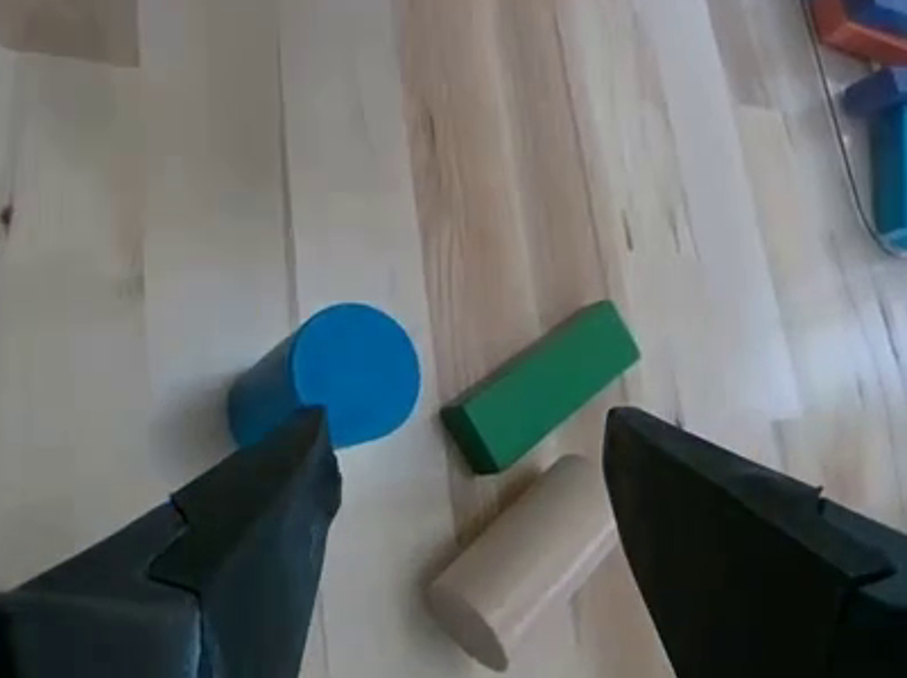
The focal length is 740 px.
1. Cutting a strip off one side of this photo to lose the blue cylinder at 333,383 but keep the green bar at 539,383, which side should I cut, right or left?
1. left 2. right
1
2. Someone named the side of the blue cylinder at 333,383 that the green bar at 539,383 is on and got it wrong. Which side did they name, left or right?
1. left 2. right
1
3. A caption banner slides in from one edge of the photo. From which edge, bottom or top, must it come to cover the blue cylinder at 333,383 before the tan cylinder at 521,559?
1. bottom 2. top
2
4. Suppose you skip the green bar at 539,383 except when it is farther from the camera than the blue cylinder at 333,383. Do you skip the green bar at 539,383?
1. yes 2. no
2
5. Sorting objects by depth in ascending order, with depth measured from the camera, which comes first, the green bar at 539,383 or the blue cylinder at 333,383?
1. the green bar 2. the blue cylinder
2
